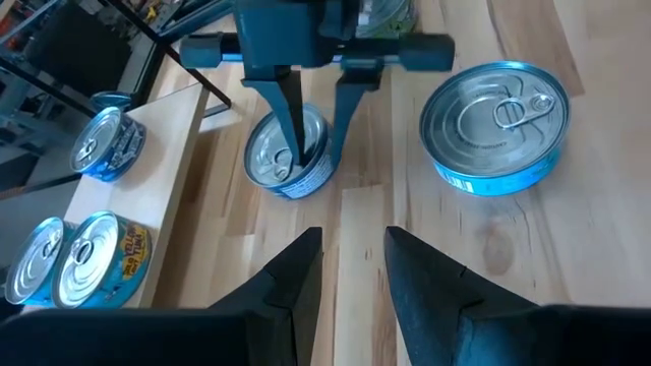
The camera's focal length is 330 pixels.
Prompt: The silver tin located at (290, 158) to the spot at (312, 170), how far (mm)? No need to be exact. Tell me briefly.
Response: Roughly 24 mm.

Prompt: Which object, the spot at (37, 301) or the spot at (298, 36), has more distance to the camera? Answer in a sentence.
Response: The spot at (37, 301) lies farther out.

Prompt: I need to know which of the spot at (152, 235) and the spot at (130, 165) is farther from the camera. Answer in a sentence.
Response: The spot at (130, 165) sits farther back.

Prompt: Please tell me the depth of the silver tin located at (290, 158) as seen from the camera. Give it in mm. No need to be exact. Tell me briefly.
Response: Close to 279 mm.

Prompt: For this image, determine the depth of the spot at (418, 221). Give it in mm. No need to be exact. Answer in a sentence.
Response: It's 234 mm away.

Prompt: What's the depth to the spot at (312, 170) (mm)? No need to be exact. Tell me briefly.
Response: Looks like 270 mm.

